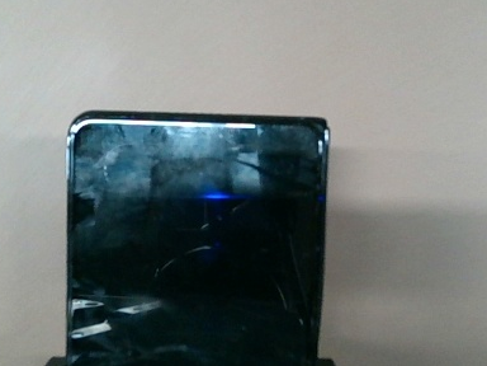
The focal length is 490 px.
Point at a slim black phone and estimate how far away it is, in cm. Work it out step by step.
Location: (197, 211)
Endpoints: (68, 306), (320, 309)
Size in the image = sqrt((320 - 68)**2 + (309 - 306)**2) = 252 px
True size ~ 7.1 cm
Distance from the camera = focal length * true size / size in the image = 490 * 7.1 / 252 = 13.8 cm
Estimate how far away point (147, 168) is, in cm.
13.5
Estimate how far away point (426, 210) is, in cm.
18.0
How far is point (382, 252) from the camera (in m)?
0.181
